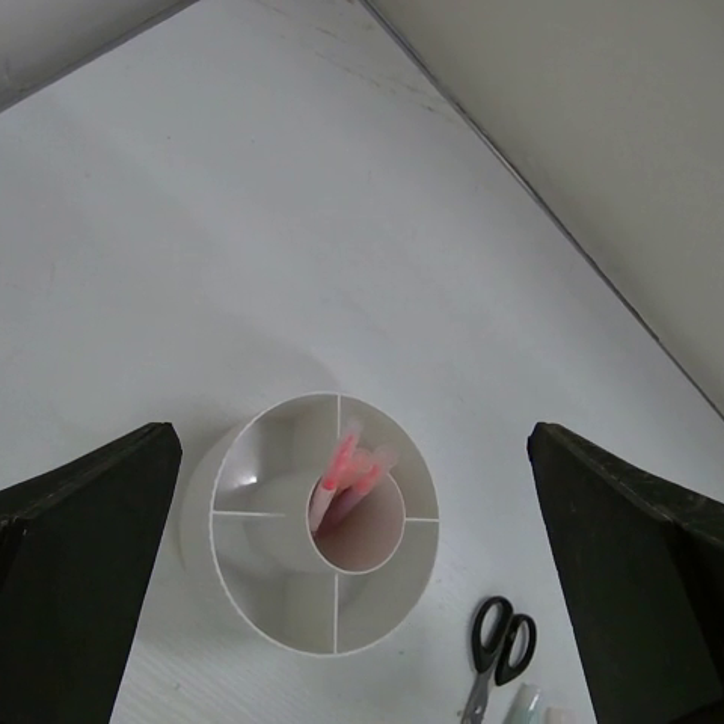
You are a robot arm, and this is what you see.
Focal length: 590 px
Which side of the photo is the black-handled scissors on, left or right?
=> right
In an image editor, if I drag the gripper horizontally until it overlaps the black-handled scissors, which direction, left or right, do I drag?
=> right
